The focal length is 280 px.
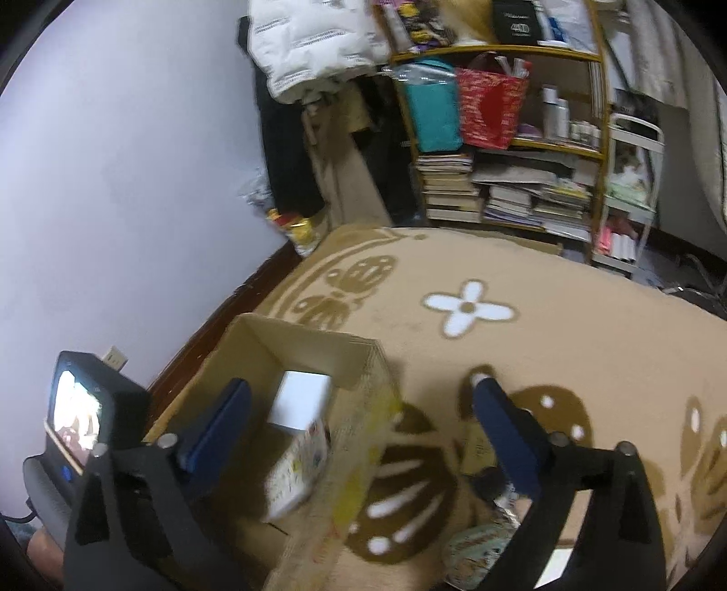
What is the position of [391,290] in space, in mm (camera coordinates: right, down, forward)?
(37, -15, 377)

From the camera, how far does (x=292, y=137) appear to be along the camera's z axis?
808 millimetres

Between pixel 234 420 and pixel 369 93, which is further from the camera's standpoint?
pixel 369 93

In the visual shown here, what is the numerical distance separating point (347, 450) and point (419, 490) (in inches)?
3.90

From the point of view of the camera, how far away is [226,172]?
0.938 m

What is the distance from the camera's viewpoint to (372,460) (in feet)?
0.674

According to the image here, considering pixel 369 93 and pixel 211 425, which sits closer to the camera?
pixel 211 425

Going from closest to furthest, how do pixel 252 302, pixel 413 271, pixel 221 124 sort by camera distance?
pixel 413 271 → pixel 221 124 → pixel 252 302

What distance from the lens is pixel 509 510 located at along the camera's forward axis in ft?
0.513

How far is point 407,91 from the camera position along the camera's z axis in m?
0.683

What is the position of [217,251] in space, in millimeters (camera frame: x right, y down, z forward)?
(-600, -205, 1026)

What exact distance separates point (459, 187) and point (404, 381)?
0.845 metres

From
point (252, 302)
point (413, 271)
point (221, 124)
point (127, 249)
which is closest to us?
point (413, 271)

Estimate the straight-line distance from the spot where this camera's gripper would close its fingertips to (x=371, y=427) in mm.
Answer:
85

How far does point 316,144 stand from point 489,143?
0.570m

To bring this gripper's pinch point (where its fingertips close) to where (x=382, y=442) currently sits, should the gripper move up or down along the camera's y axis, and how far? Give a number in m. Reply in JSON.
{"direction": "down", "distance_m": 0.086}

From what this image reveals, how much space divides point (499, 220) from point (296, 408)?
0.957 meters

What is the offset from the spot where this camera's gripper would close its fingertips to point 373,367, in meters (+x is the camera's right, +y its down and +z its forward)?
(0.005, 0.007, 0.053)

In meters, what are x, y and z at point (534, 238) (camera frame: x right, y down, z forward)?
(0.646, -0.238, 0.905)

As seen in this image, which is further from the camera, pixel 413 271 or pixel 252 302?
pixel 252 302

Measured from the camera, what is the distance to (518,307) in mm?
295

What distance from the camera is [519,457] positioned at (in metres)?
0.067

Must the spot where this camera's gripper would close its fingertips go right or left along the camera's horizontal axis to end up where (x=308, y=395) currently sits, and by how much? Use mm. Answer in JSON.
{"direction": "left", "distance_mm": 55}

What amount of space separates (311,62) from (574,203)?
912mm

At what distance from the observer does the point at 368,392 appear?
0.179 meters

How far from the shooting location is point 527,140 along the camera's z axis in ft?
2.181

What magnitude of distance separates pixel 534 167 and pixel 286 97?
825 mm
